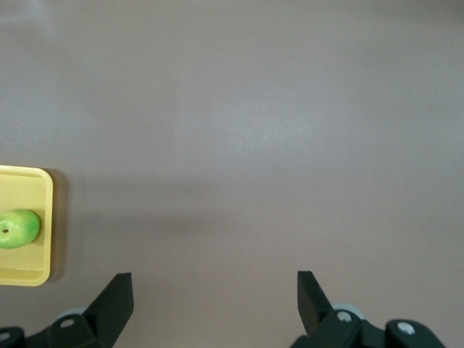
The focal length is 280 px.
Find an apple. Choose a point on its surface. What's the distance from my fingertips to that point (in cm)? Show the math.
Where the fingertips would meet: pixel (215, 277), depth ≈ 16.4 cm
Apple: pixel (18, 227), depth ≈ 56.5 cm
Forward = object depth − fingertip depth = 56.5 − 16.4 = 40.1 cm
Right of the fingertips ≈ -42.7 cm
Down from the fingertips ≈ 4.6 cm
Distance = √(forward² + right² + down²) = √(40.1² + (-42.7)² + 4.6²) = 58.8 cm
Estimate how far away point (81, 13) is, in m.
0.60
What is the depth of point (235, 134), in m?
0.64
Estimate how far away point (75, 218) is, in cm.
63.6
